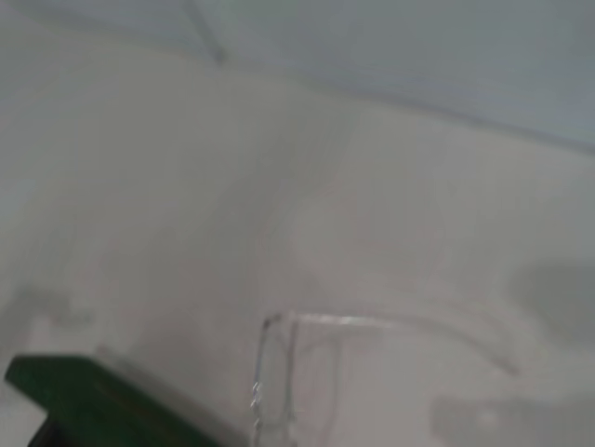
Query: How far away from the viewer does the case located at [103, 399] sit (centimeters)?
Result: 34.3 centimeters
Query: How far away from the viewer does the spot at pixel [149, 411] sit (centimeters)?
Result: 35.4 centimeters
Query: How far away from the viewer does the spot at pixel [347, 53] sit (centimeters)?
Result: 43.6 centimeters
